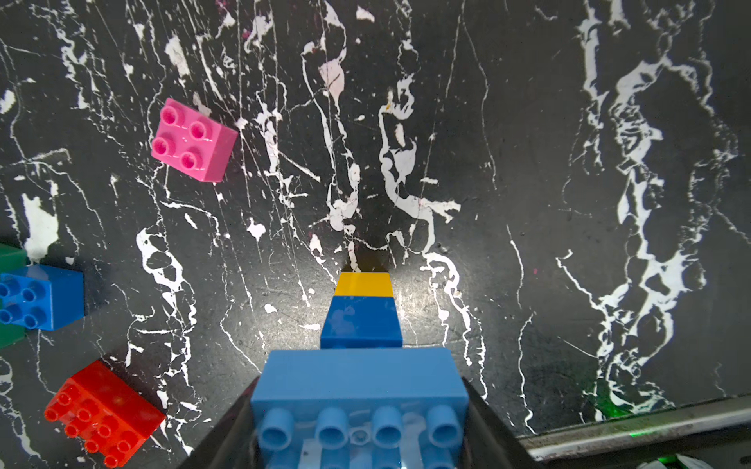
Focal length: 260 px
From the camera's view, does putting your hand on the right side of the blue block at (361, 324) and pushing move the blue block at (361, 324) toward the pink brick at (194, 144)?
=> Yes
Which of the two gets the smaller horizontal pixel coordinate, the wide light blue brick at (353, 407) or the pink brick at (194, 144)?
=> The pink brick
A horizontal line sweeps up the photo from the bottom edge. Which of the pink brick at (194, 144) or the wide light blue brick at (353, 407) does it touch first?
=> The wide light blue brick
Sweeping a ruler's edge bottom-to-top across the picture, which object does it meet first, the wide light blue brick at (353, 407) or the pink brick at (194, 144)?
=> The wide light blue brick
